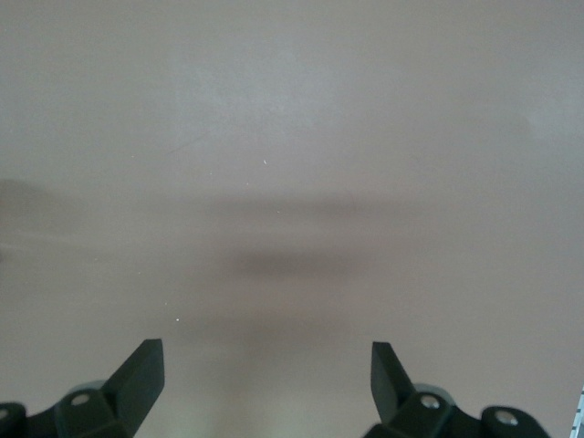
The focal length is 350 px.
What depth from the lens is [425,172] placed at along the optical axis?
0.551 metres

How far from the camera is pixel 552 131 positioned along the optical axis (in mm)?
545

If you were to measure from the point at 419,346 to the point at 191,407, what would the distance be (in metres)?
0.417

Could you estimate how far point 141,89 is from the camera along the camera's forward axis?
0.505 meters

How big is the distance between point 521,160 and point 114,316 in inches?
27.67

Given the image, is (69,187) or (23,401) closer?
(69,187)

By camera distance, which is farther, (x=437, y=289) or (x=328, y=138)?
(x=437, y=289)

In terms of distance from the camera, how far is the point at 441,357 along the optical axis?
0.625 m

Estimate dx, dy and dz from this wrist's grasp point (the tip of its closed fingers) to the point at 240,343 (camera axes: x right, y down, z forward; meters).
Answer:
(-0.081, 0.150, 0.435)

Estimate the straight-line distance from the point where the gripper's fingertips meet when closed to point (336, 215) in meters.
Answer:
0.409

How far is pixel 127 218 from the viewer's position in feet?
1.786

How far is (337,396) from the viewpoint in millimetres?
631

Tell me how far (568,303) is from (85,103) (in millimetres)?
850

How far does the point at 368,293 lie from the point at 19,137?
1.915 feet

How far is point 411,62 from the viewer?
514 millimetres

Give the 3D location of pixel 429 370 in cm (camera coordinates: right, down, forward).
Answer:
(24.2, 26.8, 62.9)

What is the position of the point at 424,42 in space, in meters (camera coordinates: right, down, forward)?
(0.189, -0.259, 0.509)

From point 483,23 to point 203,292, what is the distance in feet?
1.926

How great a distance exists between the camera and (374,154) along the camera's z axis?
541mm

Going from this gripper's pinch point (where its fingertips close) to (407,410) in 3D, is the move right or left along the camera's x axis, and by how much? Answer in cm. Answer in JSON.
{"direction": "right", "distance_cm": 4.4}

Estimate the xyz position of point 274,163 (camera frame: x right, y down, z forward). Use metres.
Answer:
(-0.030, -0.086, 0.537)

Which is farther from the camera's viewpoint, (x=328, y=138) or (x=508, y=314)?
(x=508, y=314)

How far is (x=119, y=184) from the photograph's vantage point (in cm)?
53.3

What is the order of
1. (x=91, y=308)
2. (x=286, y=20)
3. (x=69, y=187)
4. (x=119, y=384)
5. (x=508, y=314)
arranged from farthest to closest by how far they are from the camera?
(x=508, y=314) > (x=91, y=308) > (x=69, y=187) > (x=286, y=20) > (x=119, y=384)

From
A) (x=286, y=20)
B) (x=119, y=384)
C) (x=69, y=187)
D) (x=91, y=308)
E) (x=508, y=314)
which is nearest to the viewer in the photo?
(x=119, y=384)

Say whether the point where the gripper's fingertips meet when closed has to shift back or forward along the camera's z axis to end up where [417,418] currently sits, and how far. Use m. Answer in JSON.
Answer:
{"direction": "back", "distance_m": 0.065}

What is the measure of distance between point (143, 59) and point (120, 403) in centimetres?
50.2
